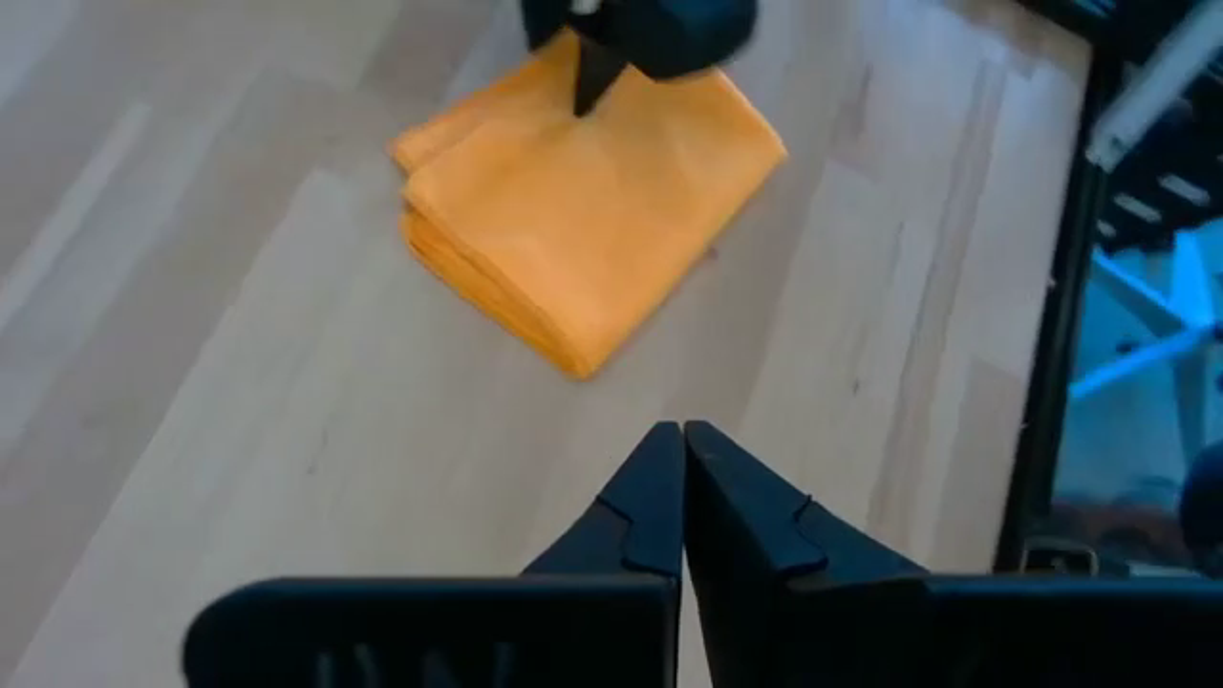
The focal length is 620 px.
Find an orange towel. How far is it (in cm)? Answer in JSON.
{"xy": [570, 209], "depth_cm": 36.4}
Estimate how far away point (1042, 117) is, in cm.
47.1
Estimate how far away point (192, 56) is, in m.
0.336
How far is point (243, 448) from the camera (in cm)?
30.6
